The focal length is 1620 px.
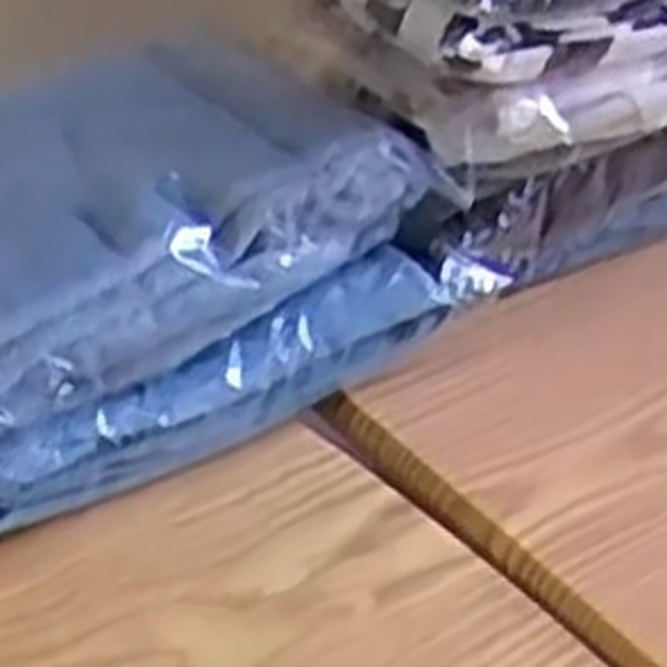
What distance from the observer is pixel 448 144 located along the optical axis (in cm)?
71.9

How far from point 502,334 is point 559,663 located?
7.44 inches

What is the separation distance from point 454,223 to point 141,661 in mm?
241

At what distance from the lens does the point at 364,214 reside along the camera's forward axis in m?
0.690

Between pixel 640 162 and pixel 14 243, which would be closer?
pixel 14 243

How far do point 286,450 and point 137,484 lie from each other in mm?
69

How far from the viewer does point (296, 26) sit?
2.597 feet

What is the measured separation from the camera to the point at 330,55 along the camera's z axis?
760 millimetres

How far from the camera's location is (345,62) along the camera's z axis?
75.9cm

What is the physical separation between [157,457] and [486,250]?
17.8 centimetres

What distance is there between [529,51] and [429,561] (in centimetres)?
21.7

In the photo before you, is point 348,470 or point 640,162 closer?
point 348,470

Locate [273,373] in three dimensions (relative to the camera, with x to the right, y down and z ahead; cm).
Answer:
(-2.5, 1.7, 68.8)

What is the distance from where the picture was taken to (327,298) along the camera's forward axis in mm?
701

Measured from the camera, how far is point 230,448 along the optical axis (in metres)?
0.686

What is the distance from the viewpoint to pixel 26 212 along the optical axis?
66.5 cm

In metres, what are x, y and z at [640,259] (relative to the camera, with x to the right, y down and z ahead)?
(0.151, -0.036, 0.799)

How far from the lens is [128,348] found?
63.2 centimetres

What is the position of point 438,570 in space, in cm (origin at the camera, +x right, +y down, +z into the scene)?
(4.1, 9.2, 62.8)

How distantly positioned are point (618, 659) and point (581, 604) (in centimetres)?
2.8
